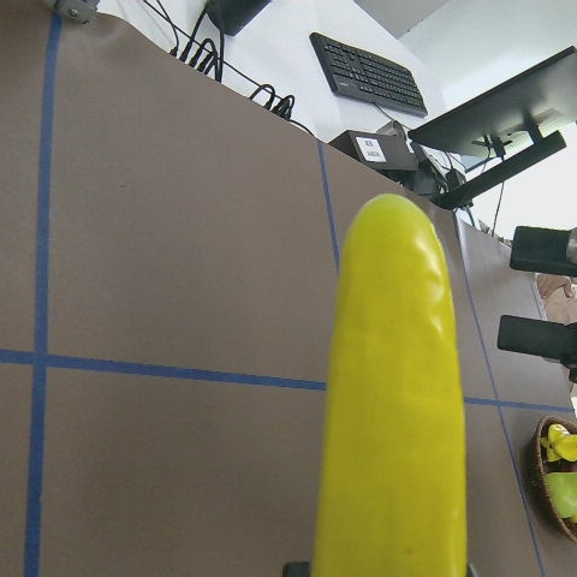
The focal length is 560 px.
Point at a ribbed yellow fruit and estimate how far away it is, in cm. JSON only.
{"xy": [392, 487], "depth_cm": 13.4}
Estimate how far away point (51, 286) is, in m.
0.465
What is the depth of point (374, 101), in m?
1.326
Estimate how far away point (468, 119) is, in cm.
105.4
